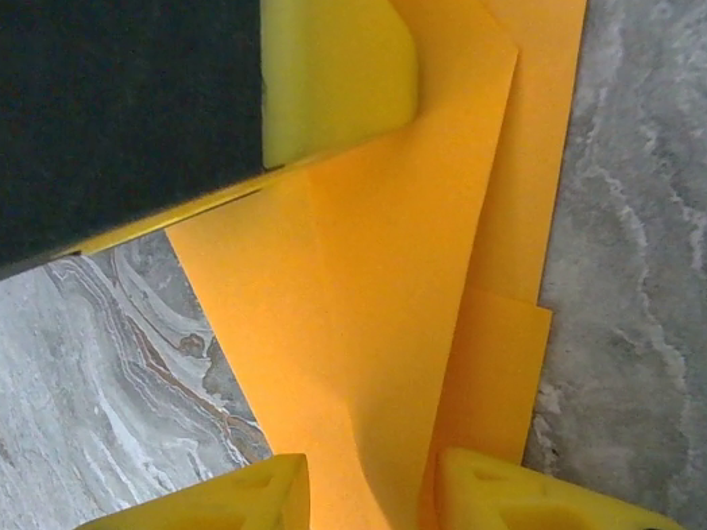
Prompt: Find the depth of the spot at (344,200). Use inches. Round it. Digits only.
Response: 4

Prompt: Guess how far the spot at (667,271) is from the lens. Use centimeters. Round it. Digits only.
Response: 8

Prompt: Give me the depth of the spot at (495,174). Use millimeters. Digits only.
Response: 88

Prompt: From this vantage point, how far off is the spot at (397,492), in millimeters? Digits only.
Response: 104

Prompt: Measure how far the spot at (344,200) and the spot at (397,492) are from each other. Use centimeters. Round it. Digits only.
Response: 6

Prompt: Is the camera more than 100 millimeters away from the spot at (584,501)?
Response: No.

